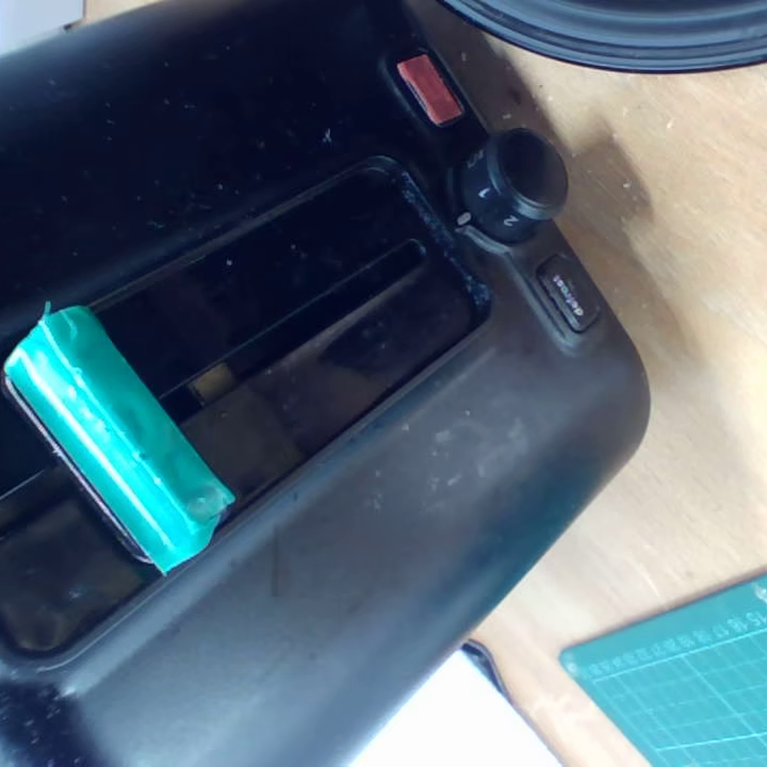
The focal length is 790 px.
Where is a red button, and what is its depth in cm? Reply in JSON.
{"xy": [429, 88], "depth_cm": 24.8}
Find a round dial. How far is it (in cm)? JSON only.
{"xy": [518, 185], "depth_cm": 23.5}
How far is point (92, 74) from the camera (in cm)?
19.9
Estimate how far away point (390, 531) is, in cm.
20.5
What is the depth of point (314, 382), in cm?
20.4
